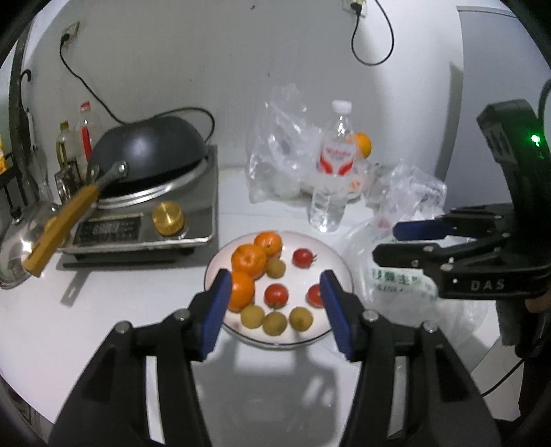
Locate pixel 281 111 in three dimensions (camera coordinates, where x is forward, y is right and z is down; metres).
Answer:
(0.354, 0.015, -0.205)

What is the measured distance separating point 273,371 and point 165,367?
165 mm

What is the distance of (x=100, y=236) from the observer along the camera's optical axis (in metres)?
0.22

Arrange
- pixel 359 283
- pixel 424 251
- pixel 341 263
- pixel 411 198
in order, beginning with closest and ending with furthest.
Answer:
pixel 424 251 < pixel 359 283 < pixel 341 263 < pixel 411 198

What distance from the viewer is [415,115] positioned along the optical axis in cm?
63.1

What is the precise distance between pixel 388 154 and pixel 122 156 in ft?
2.79

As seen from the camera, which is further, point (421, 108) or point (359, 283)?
point (421, 108)

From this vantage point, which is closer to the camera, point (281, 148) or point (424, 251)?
point (424, 251)

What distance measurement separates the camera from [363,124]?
0.63m

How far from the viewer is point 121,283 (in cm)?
24.0

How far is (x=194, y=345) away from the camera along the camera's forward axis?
0.209 feet

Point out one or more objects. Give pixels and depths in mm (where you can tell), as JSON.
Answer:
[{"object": "counter", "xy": [103, 309], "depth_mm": 196}, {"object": "plate", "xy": [339, 272]}]

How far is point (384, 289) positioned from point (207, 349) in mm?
271

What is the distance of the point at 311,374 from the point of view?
168mm

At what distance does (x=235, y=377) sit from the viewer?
0.16 metres

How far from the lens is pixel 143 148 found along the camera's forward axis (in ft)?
1.01

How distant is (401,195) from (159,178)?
436 mm

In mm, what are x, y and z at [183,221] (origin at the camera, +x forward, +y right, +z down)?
(245, -112, 0)
